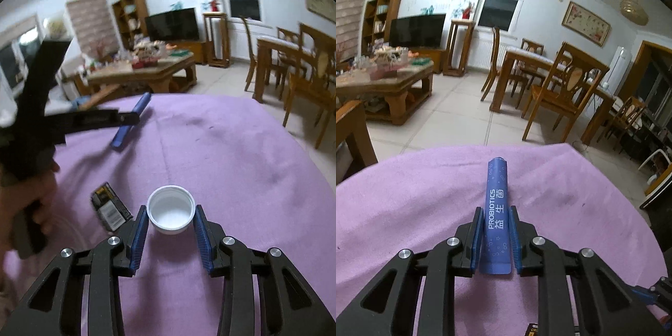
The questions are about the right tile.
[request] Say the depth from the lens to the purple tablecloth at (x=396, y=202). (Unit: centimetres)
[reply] Depth: 11.7 centimetres.
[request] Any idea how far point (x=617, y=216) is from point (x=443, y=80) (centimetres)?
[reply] I'd say 285.3 centimetres.
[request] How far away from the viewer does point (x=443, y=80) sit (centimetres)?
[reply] It's 227.7 centimetres away.
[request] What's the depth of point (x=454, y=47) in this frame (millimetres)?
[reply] I'd estimate 2317 millimetres.
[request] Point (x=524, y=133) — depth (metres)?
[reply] I'd say 1.576 metres.
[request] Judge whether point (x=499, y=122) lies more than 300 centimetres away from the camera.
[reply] Nope
